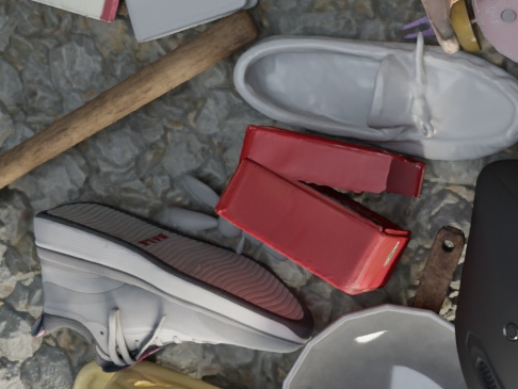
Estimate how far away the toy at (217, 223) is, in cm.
84.5
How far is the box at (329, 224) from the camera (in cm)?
75.6
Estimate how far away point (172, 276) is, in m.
0.79
